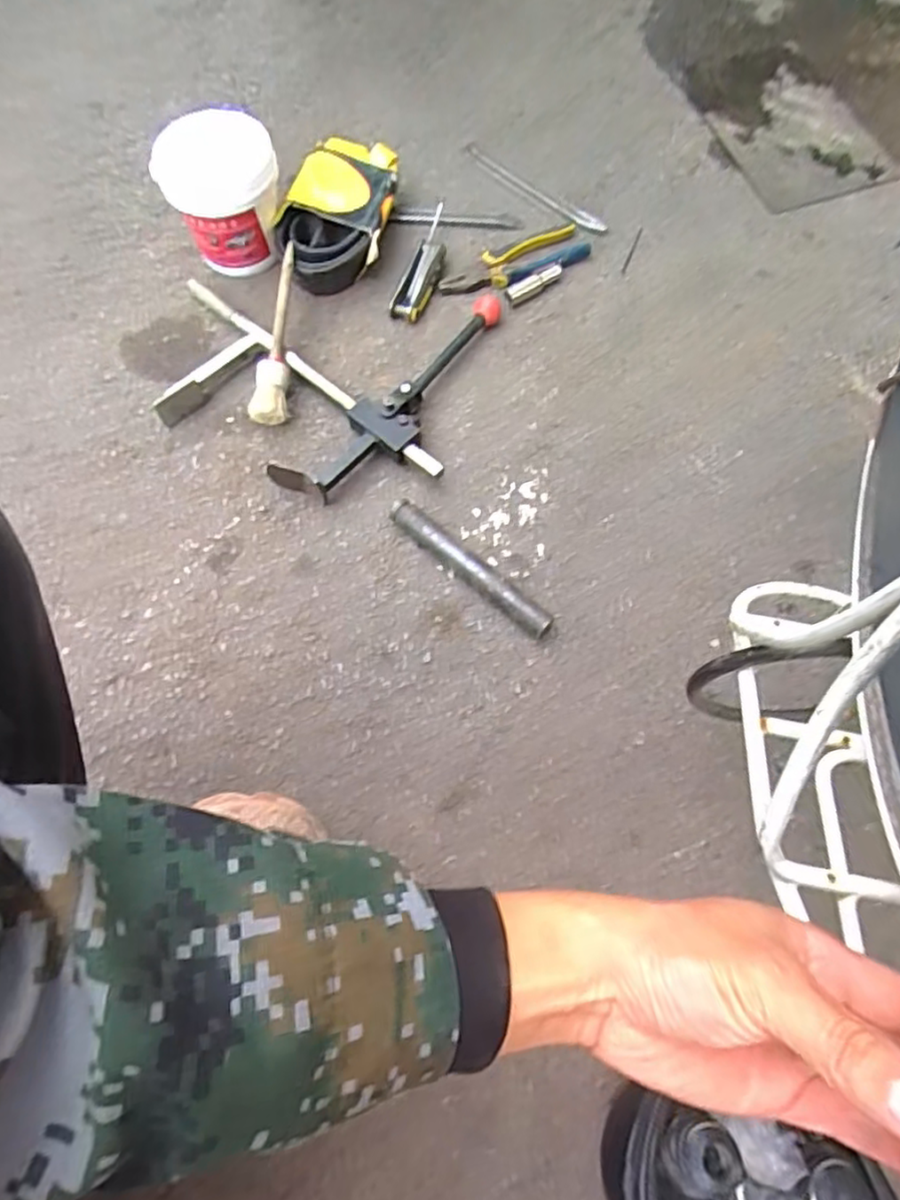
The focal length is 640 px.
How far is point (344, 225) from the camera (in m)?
0.744
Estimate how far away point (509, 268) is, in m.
0.786
